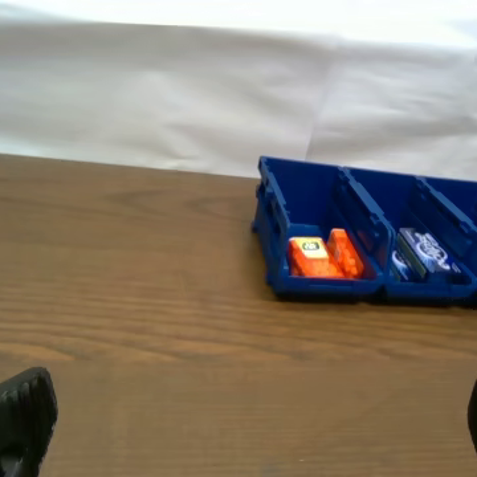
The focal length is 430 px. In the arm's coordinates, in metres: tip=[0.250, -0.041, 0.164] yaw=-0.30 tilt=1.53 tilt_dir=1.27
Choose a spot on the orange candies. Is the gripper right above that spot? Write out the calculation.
Orange candies: at (318, 255)
Where the gripper would land: below the image
Offset right in the image ≈ 0.068 m
Offset up in the image ≈ 0.297 m
Image right, in the arm's axes = (cos(yaw), sin(yaw)) = (cos(-0.30), sin(-0.30)) = (0.955, -0.296)
Image up, in the arm's axes = (-sin(yaw), cos(yaw)) = (0.296, 0.955)
Move = offset right × image right + offset up × image up = 0.068 × (0.955, -0.296) + 0.297 × (0.296, 0.955) = (0.153, 0.264) m
Goal = tip + move = (0.250, -0.041) + (0.153, 0.264) = (0.403, 0.223) m
Length of the move = √(0.153² + 0.264²) = 0.305 m
Lined up (within 0.02 m)? 0.305 ≥ 0.02, so no
